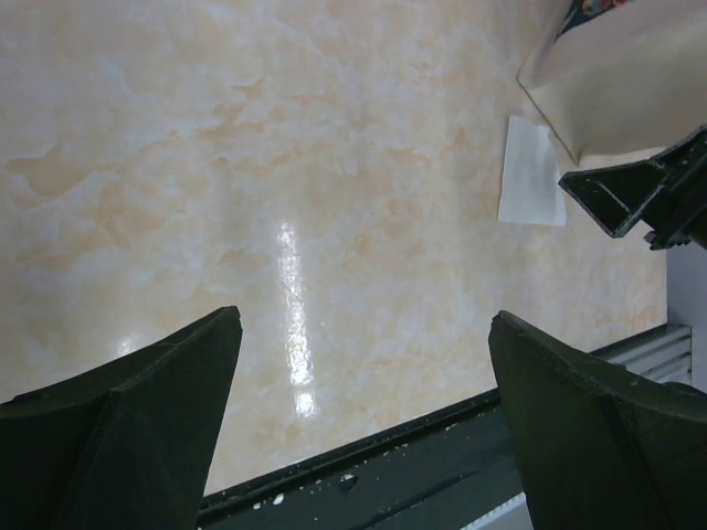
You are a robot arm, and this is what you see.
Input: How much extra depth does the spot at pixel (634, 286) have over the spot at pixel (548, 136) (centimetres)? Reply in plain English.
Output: I'd say 11.5 centimetres.
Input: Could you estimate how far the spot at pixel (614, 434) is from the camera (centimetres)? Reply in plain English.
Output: 7.3 centimetres or so.
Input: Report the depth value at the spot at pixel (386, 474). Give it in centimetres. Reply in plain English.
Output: It's roughly 40.6 centimetres from the lens.
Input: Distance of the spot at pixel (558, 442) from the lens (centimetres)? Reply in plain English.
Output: 9.5 centimetres, roughly.
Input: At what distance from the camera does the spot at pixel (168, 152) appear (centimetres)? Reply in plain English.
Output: About 29.9 centimetres.
